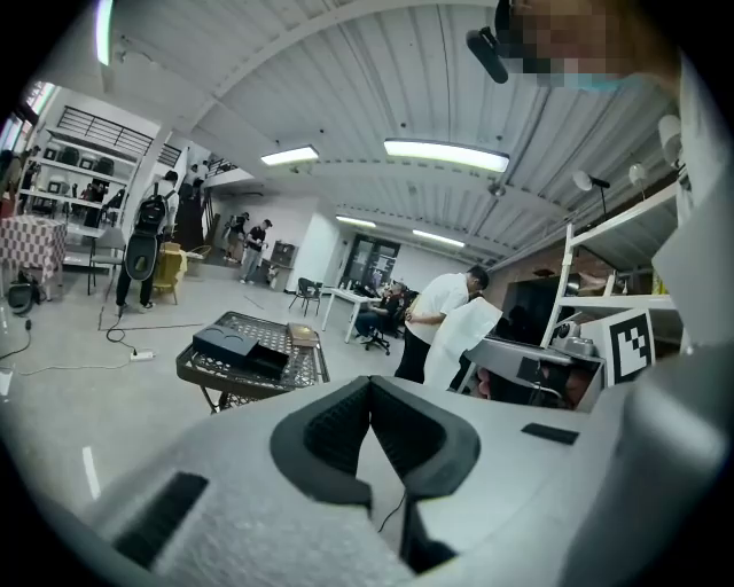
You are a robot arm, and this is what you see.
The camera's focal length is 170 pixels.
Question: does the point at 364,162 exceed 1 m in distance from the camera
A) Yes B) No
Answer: A

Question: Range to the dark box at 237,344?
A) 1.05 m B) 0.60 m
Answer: B

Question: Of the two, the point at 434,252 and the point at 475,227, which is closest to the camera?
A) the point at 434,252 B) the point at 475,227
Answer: B

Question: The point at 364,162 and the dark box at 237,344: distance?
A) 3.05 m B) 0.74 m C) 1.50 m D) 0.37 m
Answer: A

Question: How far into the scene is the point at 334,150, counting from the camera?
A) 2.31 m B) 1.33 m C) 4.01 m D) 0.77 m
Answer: A

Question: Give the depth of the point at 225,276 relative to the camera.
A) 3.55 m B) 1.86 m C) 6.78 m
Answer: A

